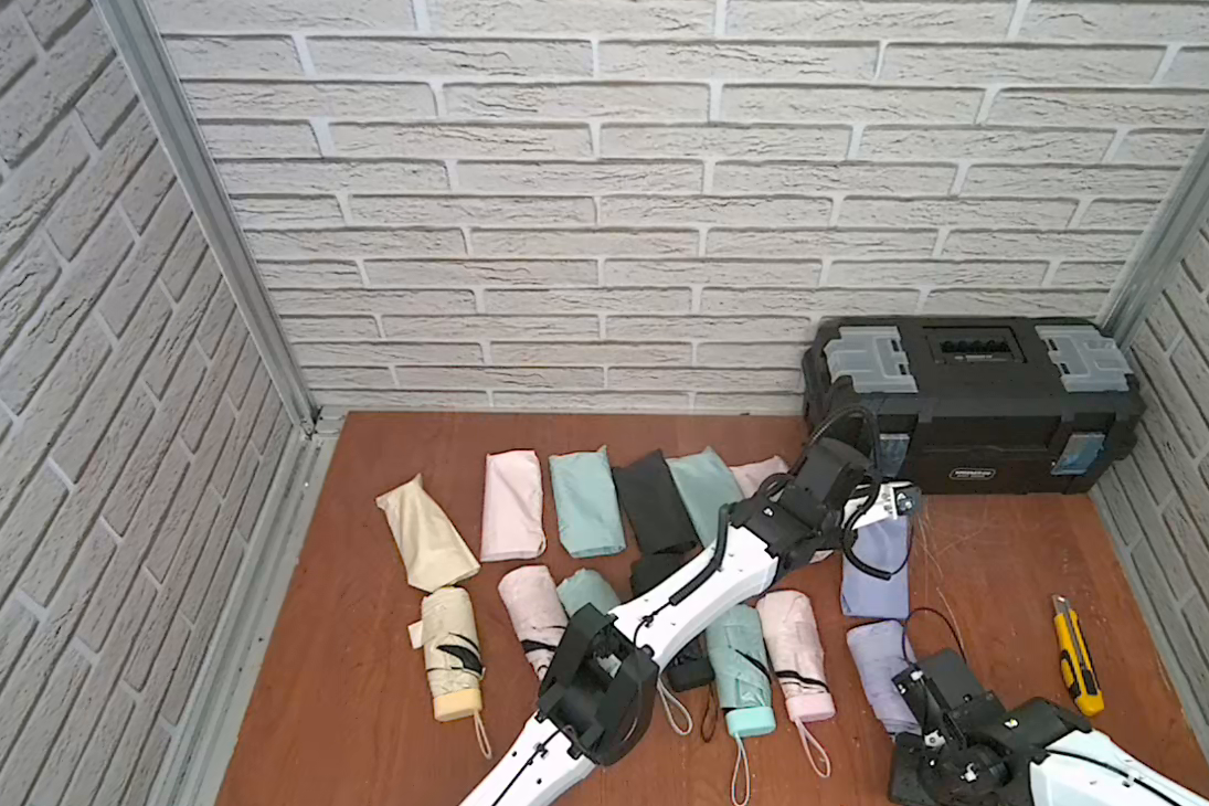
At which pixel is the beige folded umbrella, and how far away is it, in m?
(445, 634), 0.947 m
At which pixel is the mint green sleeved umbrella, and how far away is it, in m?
(584, 496), 1.117 m
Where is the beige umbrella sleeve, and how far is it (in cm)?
(432, 551), 104.0 cm
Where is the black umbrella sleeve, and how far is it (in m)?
(655, 512), 1.098 m
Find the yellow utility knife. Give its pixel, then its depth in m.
(1075, 661), 0.955 m
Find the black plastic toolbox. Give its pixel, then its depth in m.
(1015, 404), 1.020 m
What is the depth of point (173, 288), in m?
0.928
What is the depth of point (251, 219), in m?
1.014
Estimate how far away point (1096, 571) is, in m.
1.060
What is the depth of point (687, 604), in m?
0.729
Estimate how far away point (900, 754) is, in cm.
78.5
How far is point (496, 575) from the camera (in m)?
1.022
